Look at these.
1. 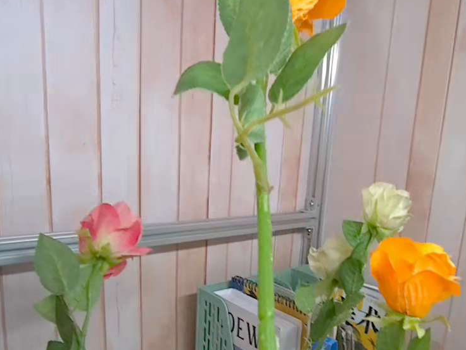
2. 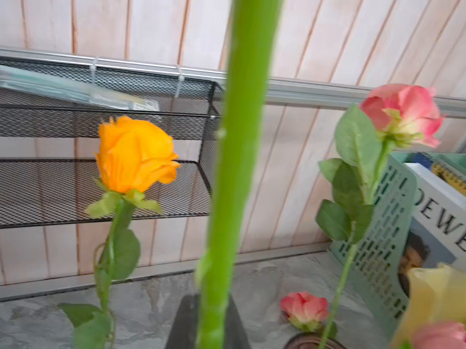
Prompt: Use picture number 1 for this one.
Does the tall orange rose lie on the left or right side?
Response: Right.

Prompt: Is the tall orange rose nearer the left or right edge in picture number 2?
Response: Left.

